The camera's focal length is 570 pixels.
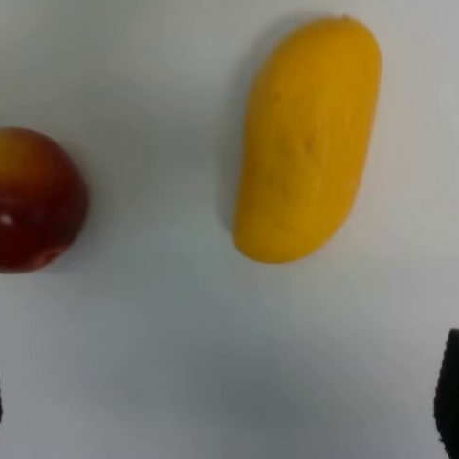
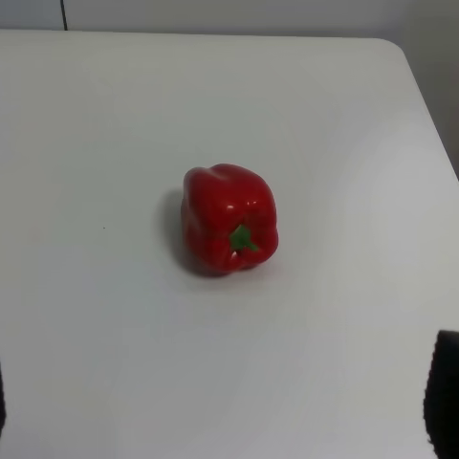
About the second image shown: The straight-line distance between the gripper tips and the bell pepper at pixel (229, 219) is 30 centimeters.
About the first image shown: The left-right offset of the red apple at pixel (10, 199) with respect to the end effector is 9 centimeters to the left.
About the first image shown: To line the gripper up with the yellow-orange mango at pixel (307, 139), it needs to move 4 centimeters to the right.
